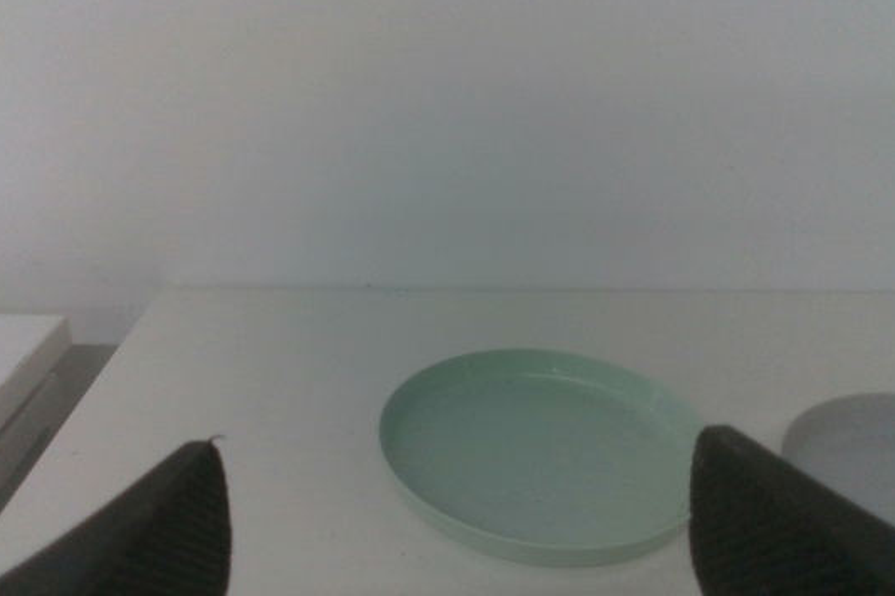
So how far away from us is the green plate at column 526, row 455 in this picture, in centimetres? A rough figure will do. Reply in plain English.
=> Measured from the camera, the green plate at column 526, row 455 is 44cm away.
